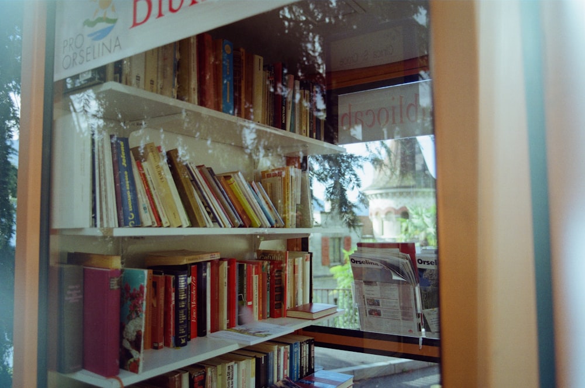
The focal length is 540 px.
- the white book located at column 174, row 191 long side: 20 cm
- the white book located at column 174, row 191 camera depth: 133 cm
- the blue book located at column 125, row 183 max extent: 21 cm
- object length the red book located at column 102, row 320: 24 cm
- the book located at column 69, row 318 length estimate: 24 cm
